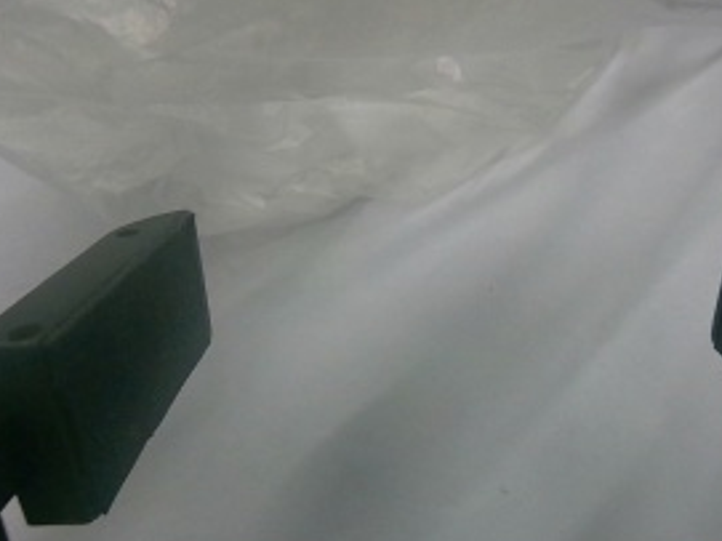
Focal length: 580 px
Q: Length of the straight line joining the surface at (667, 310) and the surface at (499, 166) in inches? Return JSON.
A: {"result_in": 2.4}
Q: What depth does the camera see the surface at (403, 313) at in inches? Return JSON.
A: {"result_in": 5.5}
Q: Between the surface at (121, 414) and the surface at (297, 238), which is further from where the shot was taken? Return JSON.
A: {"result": "surface at (297, 238)"}
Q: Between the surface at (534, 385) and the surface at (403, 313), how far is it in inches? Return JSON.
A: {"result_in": 1.4}
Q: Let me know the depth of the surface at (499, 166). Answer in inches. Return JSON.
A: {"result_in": 6.5}
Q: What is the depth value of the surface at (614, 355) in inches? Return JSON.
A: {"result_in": 4.9}
